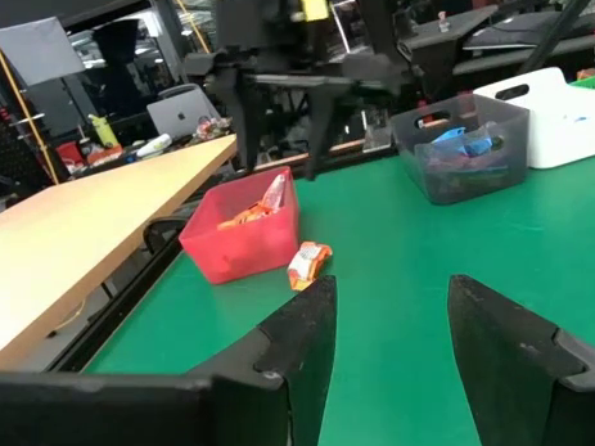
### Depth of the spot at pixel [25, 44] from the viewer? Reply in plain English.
The distance between the lens and the spot at pixel [25, 44] is 208.2 cm.

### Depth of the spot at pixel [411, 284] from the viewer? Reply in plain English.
The distance between the lens and the spot at pixel [411, 284] is 37.2 cm.

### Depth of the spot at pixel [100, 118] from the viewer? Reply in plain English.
The distance between the lens and the spot at pixel [100, 118] is 261.9 cm.

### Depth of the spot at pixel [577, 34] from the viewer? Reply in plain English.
The distance between the lens and the spot at pixel [577, 34] is 83.1 cm.

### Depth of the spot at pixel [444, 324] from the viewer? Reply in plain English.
The distance between the lens and the spot at pixel [444, 324] is 31.3 cm.

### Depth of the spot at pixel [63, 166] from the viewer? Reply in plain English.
The distance between the lens and the spot at pixel [63, 166] is 218.6 cm.

